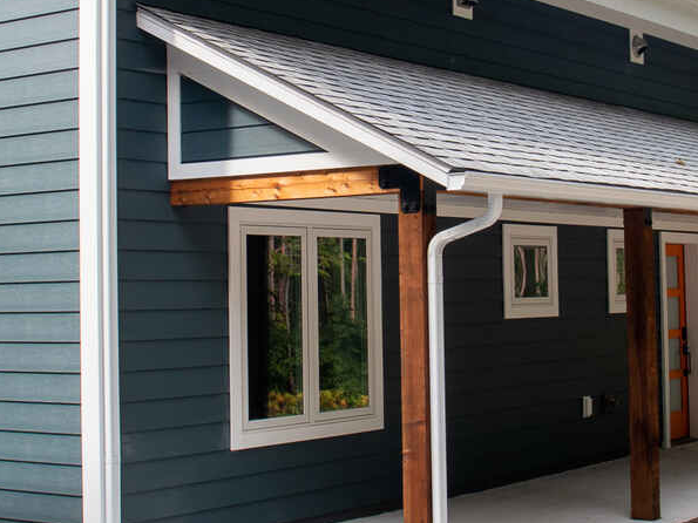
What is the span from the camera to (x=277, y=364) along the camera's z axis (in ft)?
25.2

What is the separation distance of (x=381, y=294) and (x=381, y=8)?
2003mm

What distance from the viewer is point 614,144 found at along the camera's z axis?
9001 mm

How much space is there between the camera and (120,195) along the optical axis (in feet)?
22.3

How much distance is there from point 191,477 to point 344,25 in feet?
10.5

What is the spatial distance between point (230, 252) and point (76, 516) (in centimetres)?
168

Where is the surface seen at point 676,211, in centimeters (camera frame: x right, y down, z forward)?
(215, -33, 830)

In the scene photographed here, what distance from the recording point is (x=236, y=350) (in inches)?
290

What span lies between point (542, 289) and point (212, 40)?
4.46 m

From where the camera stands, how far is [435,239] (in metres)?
6.19

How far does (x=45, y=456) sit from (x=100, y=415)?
1.63 feet

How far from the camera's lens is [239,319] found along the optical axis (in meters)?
7.40

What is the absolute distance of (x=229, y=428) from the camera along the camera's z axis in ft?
24.0

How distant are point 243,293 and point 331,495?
153cm

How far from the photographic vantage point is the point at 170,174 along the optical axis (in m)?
7.07

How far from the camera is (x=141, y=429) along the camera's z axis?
683 centimetres

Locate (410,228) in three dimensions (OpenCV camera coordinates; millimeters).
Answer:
(301, -167, 6231)

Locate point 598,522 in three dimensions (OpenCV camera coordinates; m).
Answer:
(1.61, 1.67, 8.28)
